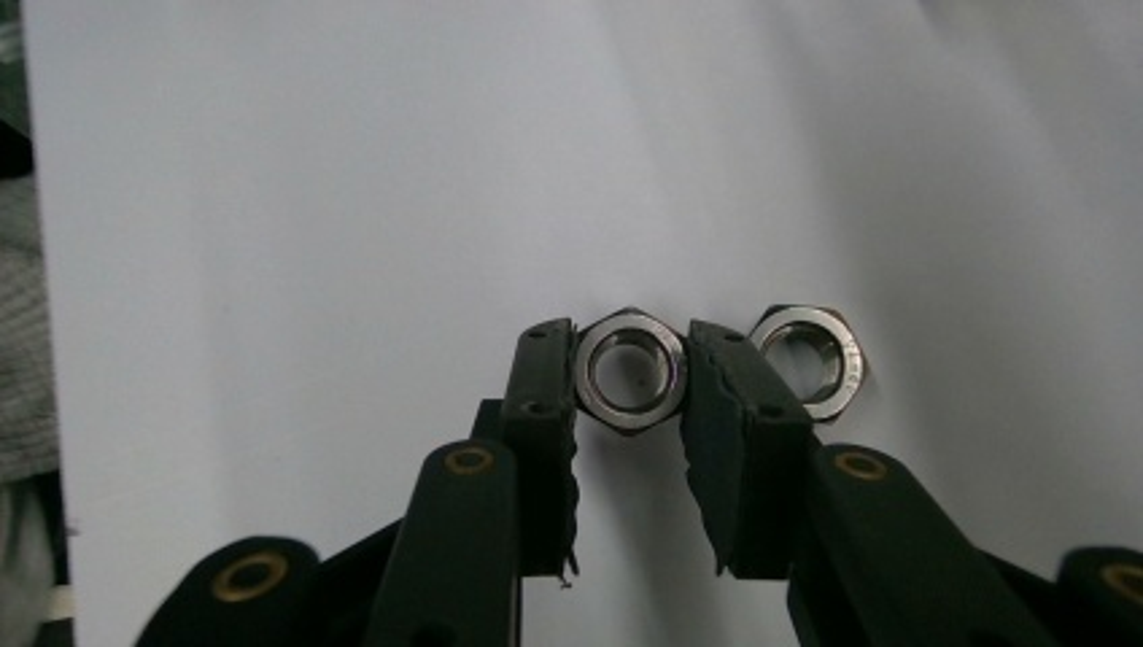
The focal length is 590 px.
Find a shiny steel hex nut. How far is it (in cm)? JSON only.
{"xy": [629, 330], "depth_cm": 9.4}
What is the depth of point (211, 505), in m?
0.128
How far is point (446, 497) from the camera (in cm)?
6.3
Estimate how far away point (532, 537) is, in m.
0.076
